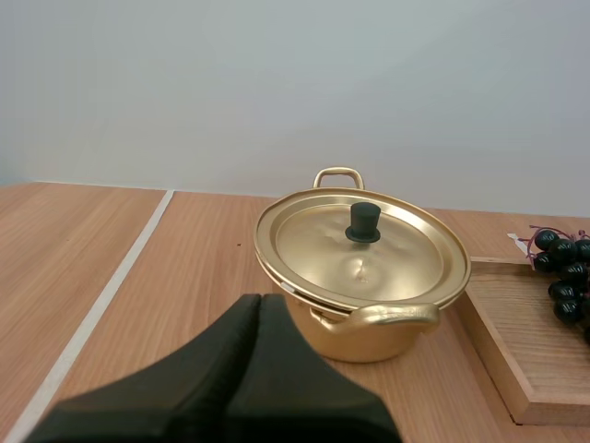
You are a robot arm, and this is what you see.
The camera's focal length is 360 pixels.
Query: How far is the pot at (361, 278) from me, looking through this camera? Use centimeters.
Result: Somewhere near 24.8 centimeters.
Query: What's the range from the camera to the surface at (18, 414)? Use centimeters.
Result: Estimated at 21.9 centimeters.
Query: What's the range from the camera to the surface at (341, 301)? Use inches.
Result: Approximately 8.7 inches.
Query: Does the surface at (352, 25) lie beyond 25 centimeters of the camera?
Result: Yes
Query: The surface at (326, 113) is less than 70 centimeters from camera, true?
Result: Yes
